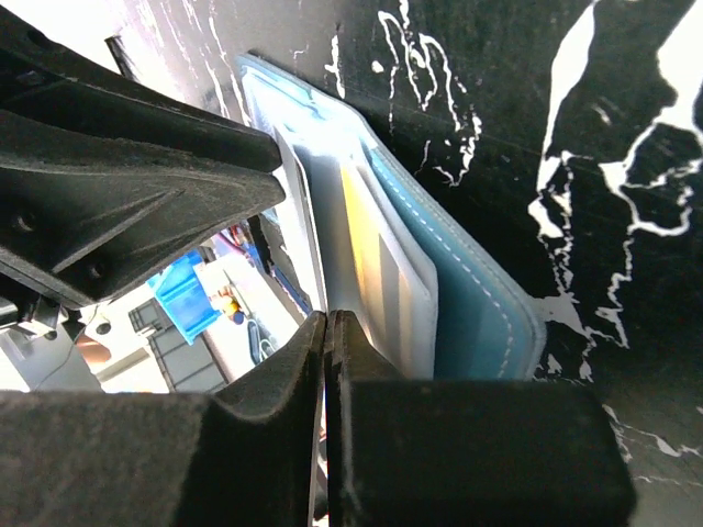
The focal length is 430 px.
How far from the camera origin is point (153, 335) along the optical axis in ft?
8.66

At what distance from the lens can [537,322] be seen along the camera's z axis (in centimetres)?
8.0

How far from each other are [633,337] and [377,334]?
0.233ft

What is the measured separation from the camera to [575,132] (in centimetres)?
6.4

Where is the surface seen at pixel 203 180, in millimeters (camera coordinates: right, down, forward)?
(-48, -28, 139)

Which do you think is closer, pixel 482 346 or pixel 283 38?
pixel 482 346

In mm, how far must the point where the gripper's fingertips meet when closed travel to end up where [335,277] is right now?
16

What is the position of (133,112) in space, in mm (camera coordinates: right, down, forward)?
(-72, -51, 141)

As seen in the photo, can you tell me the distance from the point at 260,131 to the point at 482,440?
0.15m

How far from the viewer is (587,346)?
8.4 centimetres

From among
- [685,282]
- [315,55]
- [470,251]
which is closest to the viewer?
[685,282]

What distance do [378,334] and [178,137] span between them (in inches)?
3.83

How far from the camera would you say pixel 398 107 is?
0.325 ft

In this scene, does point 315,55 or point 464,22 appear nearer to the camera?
point 464,22

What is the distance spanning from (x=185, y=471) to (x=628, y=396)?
0.08 meters

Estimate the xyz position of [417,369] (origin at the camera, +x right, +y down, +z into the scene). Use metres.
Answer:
(0.015, 0.024, 0.102)

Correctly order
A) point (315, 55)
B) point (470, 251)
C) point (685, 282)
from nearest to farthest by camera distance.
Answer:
point (685, 282) < point (470, 251) < point (315, 55)

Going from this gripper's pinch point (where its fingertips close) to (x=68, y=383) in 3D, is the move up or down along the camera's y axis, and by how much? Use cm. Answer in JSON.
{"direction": "down", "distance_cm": 23.0}

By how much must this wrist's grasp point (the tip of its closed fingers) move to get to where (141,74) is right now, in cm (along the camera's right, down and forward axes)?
(-22.0, -22.6, 31.4)

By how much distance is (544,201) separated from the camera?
2.99 inches

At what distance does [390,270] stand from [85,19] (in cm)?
59.0

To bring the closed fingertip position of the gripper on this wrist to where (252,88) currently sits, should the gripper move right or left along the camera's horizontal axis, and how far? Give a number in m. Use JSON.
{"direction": "left", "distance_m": 0.030}

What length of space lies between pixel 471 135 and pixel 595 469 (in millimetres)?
66

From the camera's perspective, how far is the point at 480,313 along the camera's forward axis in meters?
0.09

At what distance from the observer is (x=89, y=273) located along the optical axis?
15.1 centimetres

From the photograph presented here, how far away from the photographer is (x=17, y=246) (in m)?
0.12

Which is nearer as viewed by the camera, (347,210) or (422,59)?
(422,59)
